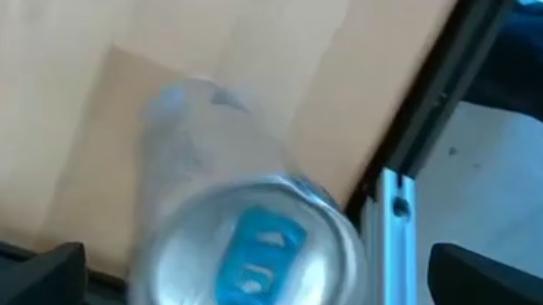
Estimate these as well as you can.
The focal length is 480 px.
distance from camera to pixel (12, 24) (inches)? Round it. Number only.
8
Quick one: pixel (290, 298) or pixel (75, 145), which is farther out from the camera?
pixel (75, 145)
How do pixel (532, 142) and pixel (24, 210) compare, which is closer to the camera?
pixel (24, 210)
